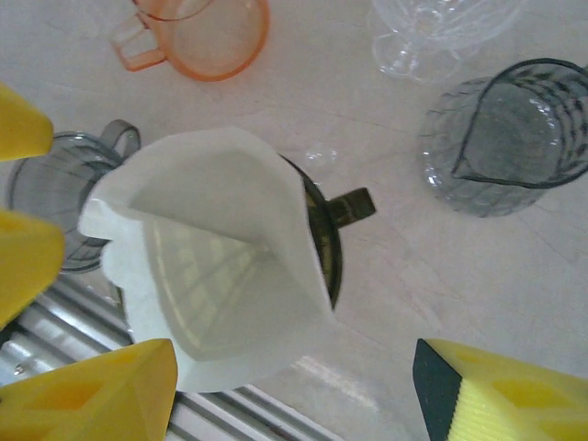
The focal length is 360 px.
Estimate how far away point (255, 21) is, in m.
0.327
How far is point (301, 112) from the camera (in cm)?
32.3
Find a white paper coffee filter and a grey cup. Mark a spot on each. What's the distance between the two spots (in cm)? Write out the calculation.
White paper coffee filter: pixel (211, 266), depth ≈ 19.1 cm
Grey cup: pixel (46, 193), depth ≈ 29.1 cm
Difference in the image plane ≈ 16.3 cm
Depth difference = 29.1 − 19.1 = 10.0 cm
Straight-line distance = √(difference in the image plane² + depth difference²) = √(16.3² + 10.0²) = 19.1 cm
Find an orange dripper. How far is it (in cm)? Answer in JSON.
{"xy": [207, 31], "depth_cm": 33.4}
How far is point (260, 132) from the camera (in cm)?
32.8
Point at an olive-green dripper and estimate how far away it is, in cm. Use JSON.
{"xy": [349, 207], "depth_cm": 16.1}
